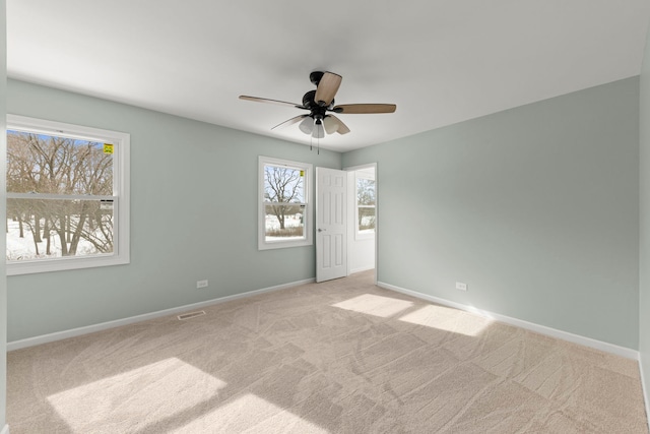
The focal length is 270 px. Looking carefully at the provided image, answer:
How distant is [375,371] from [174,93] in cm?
328

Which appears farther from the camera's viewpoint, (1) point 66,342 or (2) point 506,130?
(2) point 506,130

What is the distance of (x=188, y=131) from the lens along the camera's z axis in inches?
141

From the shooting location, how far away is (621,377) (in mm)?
2143

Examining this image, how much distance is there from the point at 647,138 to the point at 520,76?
1.03 meters

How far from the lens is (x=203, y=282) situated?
3.73 meters

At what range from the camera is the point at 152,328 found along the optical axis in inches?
119

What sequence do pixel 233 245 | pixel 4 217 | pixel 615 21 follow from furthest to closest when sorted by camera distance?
1. pixel 233 245
2. pixel 615 21
3. pixel 4 217

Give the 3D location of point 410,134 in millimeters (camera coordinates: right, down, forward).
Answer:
(1328, -1273, 4234)

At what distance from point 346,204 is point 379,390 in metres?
3.79

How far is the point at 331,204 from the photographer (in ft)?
16.9

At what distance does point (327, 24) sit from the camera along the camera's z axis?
1.83 m

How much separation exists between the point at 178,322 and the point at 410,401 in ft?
8.71

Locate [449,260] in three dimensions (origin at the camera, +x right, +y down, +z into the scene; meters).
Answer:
(1.72, 0.60, 3.79)

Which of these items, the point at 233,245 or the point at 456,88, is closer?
the point at 456,88

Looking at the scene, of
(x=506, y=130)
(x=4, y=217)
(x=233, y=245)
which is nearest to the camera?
(x=4, y=217)

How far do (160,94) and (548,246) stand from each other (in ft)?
14.5

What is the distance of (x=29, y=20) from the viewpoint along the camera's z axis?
180cm

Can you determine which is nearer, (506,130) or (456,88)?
(456,88)

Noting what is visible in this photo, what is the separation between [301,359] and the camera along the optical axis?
2.40 m

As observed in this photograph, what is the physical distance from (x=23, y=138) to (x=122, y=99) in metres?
0.95

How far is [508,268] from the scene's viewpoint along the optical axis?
10.6 ft

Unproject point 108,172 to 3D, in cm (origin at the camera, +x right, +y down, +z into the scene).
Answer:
(-245, -51, 310)
